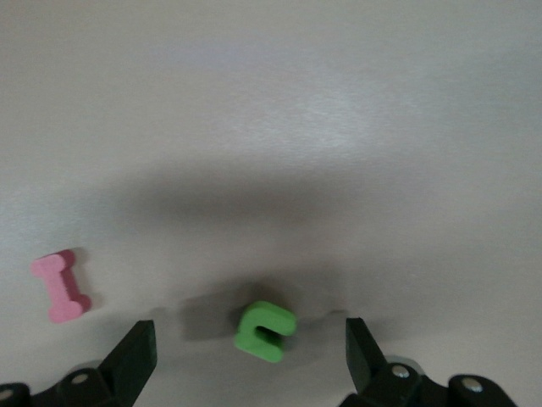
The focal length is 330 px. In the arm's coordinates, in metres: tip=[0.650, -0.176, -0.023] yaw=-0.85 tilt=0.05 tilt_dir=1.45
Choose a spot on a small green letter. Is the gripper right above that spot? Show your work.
Small green letter: at (263, 331)
Spot straight below the gripper: (251, 324)
Offset right in the picture ≈ 0.007 m
Offset up in the picture ≈ 0.002 m
Picture right, in the arm's axes = (cos(yaw), sin(yaw)) = (cos(-0.85), sin(-0.85)) = (0.660, -0.751)
Picture up, in the arm's axes = (-sin(yaw), cos(yaw)) = (0.751, 0.660)
Move = offset right · picture right + offset up · picture up = 0.007 · (0.660, -0.751) + 0.002 · (0.751, 0.660) = (0.006, -0.004) m
New position = tip + move = (0.650, -0.176) + (0.006, -0.004) = (0.656, -0.180) m
Length of the move = √(0.006² + (-0.004)²) = 0.007 m
Lined up (within 0.02 m)? 0.007 < 0.02, so yes
